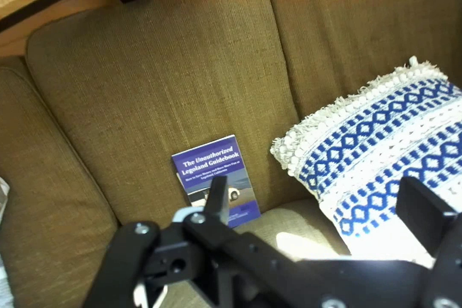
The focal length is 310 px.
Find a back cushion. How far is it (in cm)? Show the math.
Pixel: (158, 72)
Edges: (66, 133), (288, 87)
Size in the image = sqrt((288 - 66)^2 + (133 - 87)^2) = 227 px
True size ≈ 52.4 cm
Depth = focal length * true size / size in the image = 310 * 52.4 / 227 = 71.6 cm
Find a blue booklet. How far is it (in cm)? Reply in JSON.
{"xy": [212, 159], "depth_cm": 75.1}
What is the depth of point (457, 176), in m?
0.572
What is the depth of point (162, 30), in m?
0.665
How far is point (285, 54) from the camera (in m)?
0.746
